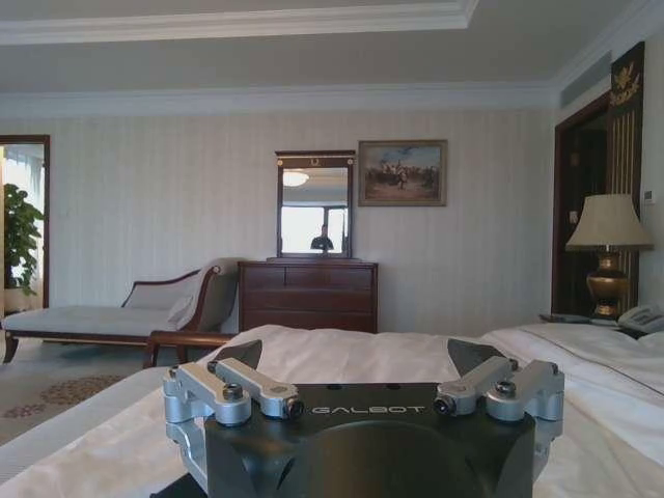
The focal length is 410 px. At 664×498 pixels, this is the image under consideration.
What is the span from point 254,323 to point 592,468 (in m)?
2.860

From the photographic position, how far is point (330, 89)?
368.0 cm

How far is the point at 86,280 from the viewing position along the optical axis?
3.919 metres

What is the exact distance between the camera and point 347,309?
3.266 metres

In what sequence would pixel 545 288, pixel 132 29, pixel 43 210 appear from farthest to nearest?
pixel 43 210
pixel 545 288
pixel 132 29

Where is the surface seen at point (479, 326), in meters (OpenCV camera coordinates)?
(1.284, 0.642, 3.622)

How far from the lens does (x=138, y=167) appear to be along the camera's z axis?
3.869 metres

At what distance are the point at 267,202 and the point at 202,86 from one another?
3.912ft

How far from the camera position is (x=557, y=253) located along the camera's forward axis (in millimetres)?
3434

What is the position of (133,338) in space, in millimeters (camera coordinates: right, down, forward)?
(-1543, 651, 3119)

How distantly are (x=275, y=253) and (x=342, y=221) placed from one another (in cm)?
68.5

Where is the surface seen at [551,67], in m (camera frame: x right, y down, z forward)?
(1.745, -1.499, 3.281)

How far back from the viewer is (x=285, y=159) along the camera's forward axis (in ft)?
12.180

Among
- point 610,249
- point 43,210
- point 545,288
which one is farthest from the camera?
point 43,210

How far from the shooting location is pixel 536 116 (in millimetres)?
3574

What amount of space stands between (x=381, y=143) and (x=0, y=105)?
372.1 centimetres

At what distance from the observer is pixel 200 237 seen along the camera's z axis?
12.554ft

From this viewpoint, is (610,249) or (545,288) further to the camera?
(545,288)

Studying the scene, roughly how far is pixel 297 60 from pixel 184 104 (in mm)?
1302

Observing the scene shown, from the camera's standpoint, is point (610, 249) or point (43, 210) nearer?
point (610, 249)

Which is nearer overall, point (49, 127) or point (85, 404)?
point (85, 404)

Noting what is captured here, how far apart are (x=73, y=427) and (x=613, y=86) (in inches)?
132.67

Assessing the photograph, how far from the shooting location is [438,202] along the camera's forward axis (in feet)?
11.961
